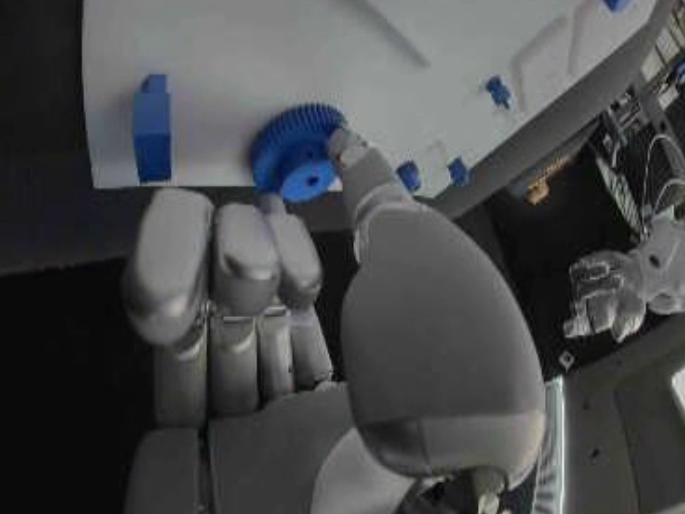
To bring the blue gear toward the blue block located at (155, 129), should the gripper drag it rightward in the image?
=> no
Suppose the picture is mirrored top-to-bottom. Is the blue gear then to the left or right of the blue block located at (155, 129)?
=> right
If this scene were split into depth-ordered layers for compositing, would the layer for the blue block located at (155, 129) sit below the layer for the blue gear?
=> no
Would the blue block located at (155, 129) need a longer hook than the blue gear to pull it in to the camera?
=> no
